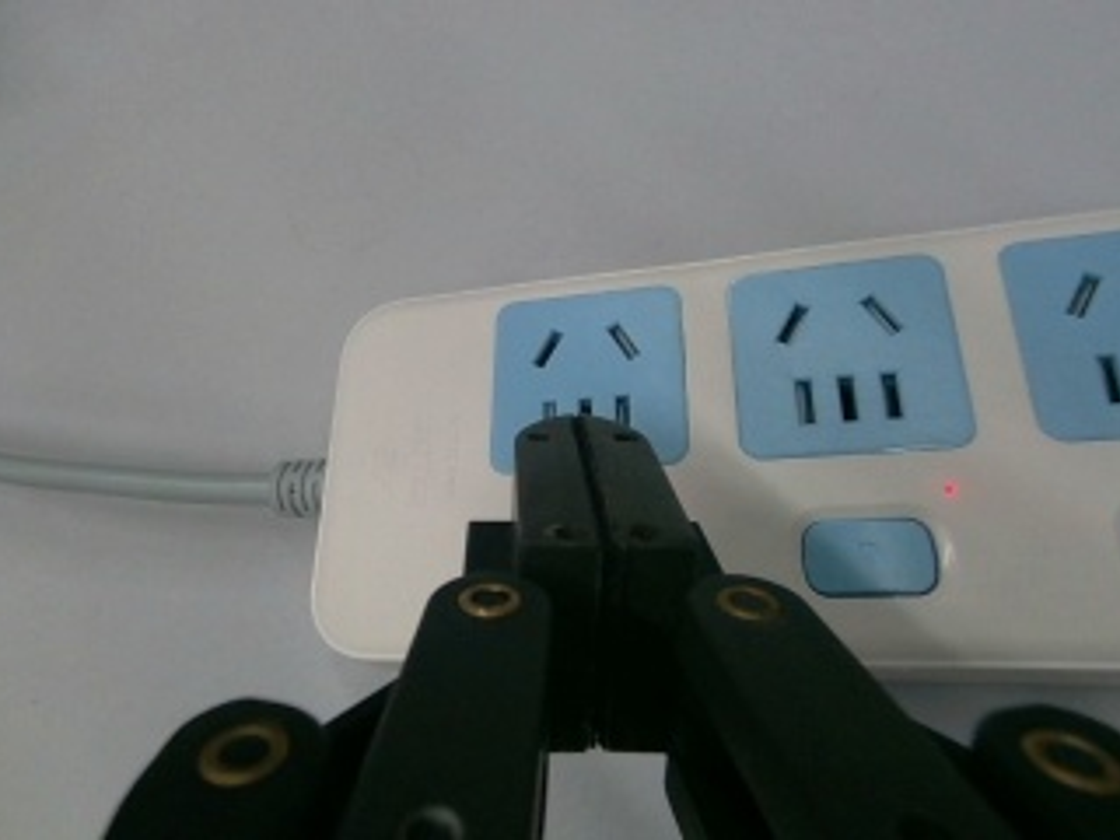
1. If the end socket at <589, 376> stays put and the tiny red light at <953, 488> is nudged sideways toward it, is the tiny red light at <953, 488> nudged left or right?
left
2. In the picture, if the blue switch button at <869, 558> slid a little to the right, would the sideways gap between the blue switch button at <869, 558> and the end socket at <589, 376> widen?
yes
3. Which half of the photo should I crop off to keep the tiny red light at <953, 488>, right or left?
left
